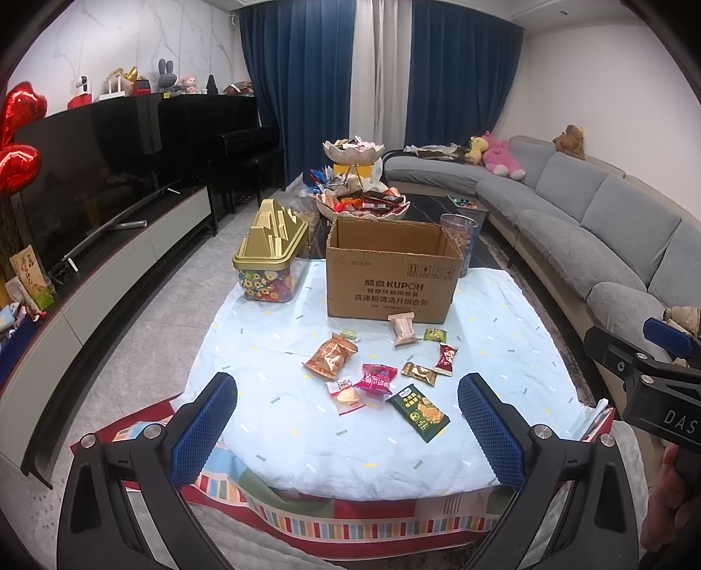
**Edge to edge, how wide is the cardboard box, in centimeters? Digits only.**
22.8

